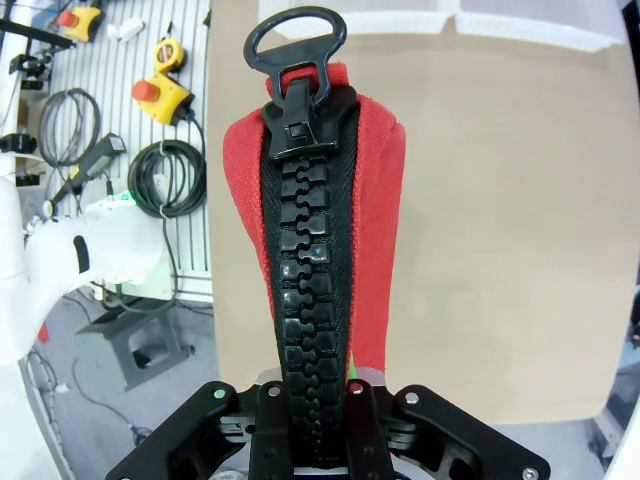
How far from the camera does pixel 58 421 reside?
2.066 meters

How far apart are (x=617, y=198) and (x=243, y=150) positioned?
0.468m

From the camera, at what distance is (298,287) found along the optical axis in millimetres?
94

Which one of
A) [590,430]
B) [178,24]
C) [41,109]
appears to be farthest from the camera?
[590,430]

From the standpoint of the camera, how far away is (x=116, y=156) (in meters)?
0.654

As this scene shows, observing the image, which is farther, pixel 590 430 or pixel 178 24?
pixel 590 430

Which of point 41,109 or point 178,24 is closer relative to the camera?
point 178,24

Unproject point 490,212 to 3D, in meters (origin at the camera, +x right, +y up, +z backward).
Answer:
(0.200, 0.042, -0.396)

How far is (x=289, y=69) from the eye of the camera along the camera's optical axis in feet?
0.375

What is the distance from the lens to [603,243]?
363 millimetres

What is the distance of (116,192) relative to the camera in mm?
648

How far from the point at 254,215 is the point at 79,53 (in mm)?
911

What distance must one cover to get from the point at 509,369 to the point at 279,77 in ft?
1.501

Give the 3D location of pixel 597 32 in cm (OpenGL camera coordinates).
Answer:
(34.6, 26.9, -29.6)

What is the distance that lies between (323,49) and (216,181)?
38.5 cm

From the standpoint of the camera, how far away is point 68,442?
2.104m

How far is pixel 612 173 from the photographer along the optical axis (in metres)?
0.346

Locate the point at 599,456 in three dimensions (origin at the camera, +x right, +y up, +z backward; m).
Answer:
(1.309, -0.978, -1.122)

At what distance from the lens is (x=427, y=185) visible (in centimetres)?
40.9

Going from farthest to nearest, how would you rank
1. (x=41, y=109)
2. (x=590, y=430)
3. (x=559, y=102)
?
(x=590, y=430) → (x=41, y=109) → (x=559, y=102)

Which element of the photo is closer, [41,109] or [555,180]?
[555,180]

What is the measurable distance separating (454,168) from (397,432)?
35.6 centimetres

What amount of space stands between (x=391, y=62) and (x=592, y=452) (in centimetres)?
186.6
